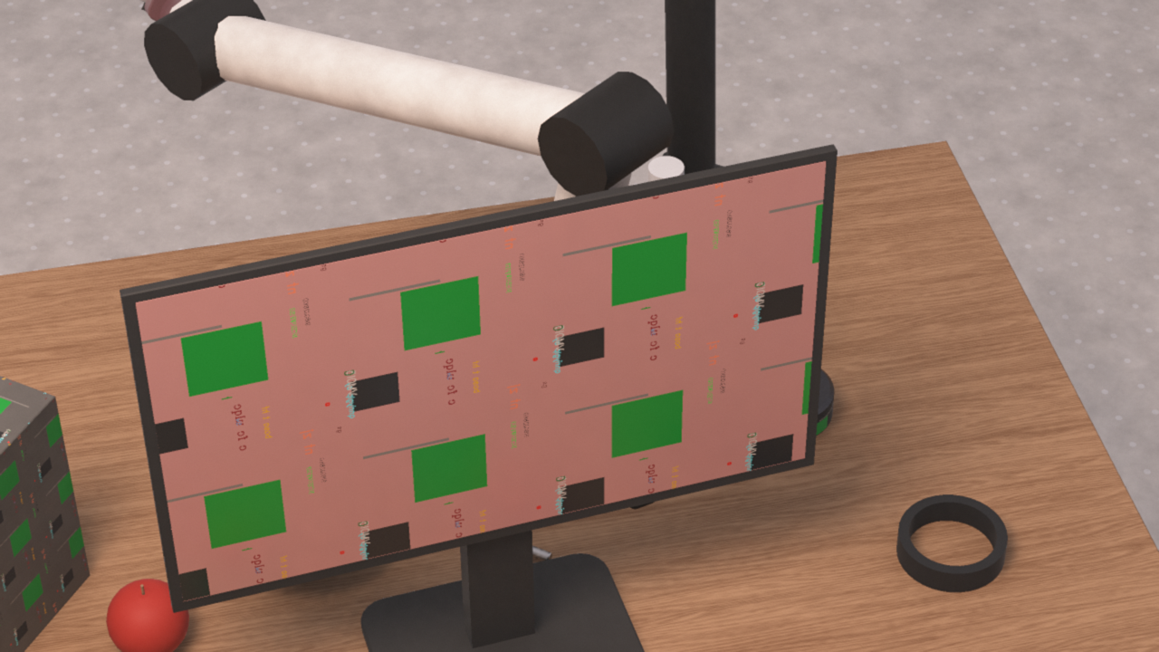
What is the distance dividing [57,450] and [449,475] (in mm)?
351

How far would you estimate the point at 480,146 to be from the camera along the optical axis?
406.3 centimetres

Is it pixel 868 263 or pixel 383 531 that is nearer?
pixel 383 531

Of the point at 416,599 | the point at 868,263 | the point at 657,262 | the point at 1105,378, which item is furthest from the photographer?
the point at 1105,378

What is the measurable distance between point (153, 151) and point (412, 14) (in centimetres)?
52.3

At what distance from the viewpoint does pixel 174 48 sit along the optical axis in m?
2.434

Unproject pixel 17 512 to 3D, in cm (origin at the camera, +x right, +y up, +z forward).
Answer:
(-45.8, -15.2, 214.8)

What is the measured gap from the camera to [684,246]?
1973mm

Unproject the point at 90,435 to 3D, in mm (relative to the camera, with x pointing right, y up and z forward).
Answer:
(-449, -100, 2421)

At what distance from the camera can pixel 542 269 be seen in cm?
194.5

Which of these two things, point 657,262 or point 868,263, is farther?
point 868,263

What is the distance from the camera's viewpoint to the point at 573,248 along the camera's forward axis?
194.1 centimetres

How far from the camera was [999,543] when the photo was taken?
2.280 m

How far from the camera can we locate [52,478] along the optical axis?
7.162ft

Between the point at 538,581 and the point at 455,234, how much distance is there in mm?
472

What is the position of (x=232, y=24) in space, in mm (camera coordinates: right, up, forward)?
(-321, 278, 2434)

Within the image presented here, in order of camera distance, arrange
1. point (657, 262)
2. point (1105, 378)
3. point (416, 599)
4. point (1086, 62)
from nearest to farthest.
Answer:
point (657, 262)
point (416, 599)
point (1105, 378)
point (1086, 62)

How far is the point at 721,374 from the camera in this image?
6.808 ft

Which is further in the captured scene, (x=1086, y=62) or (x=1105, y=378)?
(x=1086, y=62)

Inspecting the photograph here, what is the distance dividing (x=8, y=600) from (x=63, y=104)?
2081 millimetres

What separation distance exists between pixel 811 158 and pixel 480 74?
1.512 ft

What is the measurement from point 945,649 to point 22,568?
774 mm

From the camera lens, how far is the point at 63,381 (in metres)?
2.475
